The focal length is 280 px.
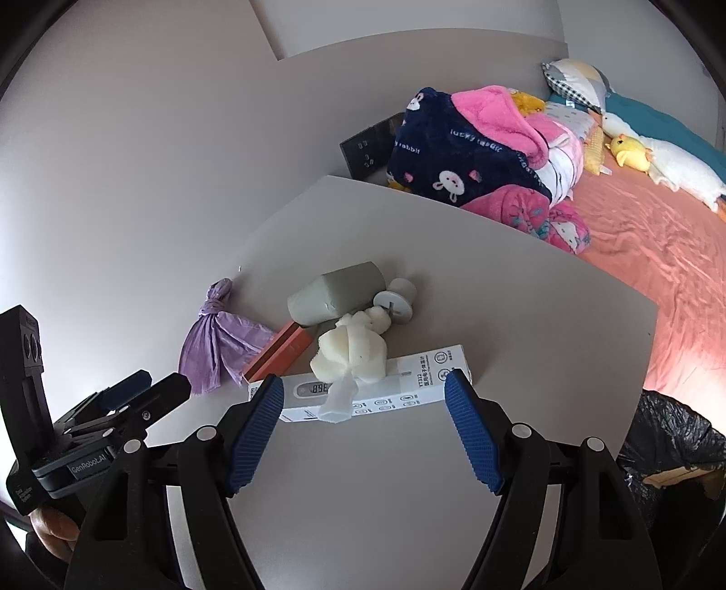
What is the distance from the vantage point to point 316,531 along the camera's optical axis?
5.73 inches

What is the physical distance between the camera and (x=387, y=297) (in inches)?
8.33

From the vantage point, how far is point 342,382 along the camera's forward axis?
0.166m

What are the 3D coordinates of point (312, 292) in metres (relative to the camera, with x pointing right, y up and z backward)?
(-0.038, 0.010, -0.210)

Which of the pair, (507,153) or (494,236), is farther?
(507,153)

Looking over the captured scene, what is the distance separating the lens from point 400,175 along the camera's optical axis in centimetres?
46.4

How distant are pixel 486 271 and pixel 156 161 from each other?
402 mm

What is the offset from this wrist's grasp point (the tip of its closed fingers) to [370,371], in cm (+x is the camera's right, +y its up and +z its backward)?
(0.3, -0.4, -4.1)

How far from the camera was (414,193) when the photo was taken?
45.2cm

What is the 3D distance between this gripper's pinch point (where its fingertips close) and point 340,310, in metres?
0.084

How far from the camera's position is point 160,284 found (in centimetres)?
32.6

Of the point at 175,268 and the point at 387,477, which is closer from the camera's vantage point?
the point at 387,477

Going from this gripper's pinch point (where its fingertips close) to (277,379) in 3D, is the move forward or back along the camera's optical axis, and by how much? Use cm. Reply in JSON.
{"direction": "back", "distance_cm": 1.8}

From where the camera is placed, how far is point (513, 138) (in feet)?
1.062

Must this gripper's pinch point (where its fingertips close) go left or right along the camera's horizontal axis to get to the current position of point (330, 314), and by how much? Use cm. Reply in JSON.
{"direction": "left", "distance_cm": 2.5}

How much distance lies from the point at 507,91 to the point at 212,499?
1.701ft

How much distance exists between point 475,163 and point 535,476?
0.422 meters

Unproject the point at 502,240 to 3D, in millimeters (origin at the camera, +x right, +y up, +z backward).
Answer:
(138, 65, -248)

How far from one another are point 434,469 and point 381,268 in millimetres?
186

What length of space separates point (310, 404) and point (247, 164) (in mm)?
339

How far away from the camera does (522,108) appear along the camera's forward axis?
41.5 centimetres

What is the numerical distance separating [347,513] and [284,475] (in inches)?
2.24

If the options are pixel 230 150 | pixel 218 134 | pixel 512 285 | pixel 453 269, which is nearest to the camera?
pixel 512 285

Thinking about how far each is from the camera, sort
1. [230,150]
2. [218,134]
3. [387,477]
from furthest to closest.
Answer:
[230,150]
[218,134]
[387,477]

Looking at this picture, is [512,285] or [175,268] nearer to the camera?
[512,285]

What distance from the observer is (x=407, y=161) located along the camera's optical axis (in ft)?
1.429

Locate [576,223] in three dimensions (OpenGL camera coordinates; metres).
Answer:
(0.459, 0.178, -0.453)
